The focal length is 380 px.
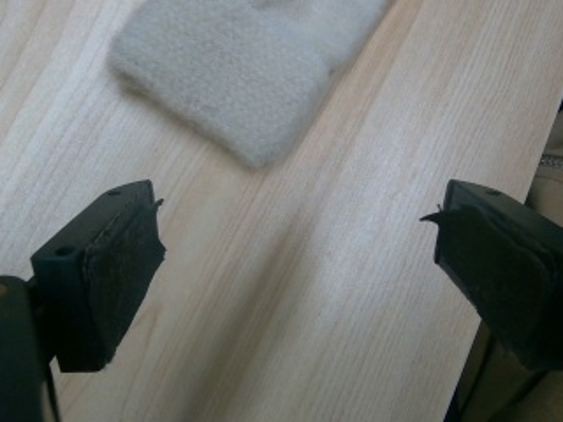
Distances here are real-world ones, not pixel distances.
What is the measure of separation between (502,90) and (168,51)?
15.1 cm

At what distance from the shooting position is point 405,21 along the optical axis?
0.177 metres

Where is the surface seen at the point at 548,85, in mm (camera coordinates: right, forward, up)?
(128, 185, 61)

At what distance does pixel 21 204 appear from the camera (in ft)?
0.464

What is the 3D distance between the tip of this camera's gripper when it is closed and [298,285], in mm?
58

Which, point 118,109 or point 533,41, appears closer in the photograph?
point 118,109

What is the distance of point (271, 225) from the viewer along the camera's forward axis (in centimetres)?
15.6

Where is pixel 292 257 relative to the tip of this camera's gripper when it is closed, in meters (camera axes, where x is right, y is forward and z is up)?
(0.002, 0.048, -0.023)

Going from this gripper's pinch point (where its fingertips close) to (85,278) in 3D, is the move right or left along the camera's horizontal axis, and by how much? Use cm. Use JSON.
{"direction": "left", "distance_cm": 3.9}

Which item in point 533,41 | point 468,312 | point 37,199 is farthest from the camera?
point 533,41

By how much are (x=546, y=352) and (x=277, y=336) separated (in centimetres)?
9.7

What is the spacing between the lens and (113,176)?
0.148 m

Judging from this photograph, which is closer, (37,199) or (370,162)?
(37,199)

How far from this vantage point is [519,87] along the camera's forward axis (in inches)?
7.18

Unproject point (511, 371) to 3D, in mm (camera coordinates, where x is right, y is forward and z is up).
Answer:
(116, 194, -81)

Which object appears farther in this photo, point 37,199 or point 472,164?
point 472,164

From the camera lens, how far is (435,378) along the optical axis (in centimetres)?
15.9

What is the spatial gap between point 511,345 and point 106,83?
16.0cm

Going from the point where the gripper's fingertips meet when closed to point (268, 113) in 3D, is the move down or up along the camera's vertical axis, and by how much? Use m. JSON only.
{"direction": "up", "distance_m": 0.033}

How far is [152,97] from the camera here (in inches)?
5.78

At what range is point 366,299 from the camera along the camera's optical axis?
0.158 meters

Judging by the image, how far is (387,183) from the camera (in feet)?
0.544

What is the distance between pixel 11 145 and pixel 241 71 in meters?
0.093

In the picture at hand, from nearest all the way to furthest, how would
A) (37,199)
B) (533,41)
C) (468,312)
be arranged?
1. (37,199)
2. (468,312)
3. (533,41)

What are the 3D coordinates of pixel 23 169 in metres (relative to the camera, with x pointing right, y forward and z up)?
(-0.099, 0.143, 0.016)

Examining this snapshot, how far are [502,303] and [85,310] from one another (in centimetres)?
8.3

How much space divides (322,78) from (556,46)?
0.126 meters
